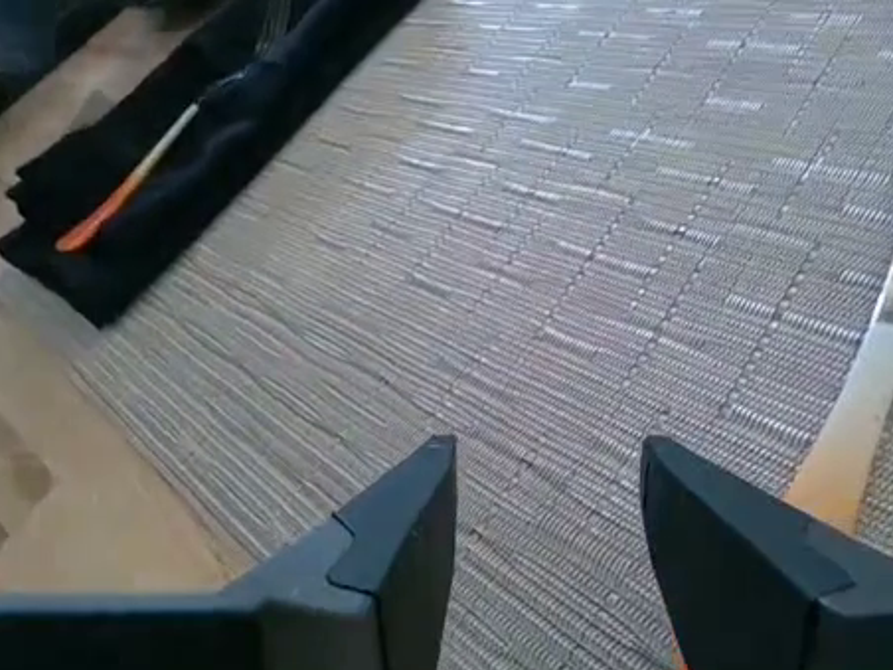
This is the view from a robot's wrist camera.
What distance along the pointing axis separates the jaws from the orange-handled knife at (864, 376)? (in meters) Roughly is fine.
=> 0.03
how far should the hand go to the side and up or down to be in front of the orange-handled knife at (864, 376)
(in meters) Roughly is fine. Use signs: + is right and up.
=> +0.07, +0.00
